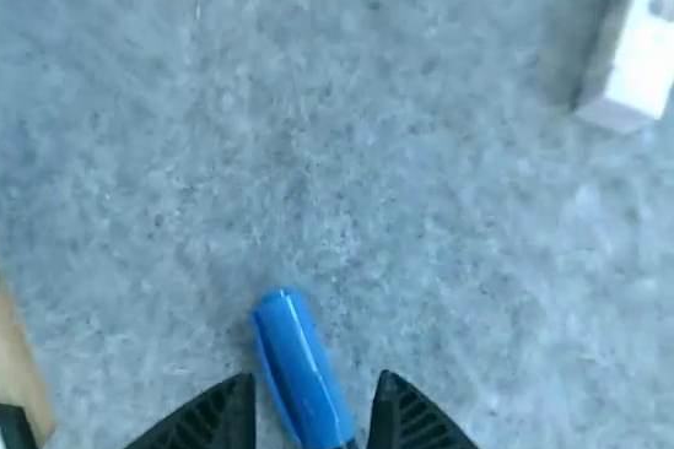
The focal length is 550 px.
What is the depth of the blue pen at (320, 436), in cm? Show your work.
Physical size ≈ 1.5 cm
Edge pixels: (301, 445), (353, 424)
Size in the image = sqrt((353 - 301)^2 + (445 - 424)^2) = 56 px
Depth = focal length * physical size / size in the image = 550 * 1.5 / 56 = 14.7 cm
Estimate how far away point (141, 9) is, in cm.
16.2
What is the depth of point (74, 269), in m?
0.16
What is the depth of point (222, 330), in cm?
15.8
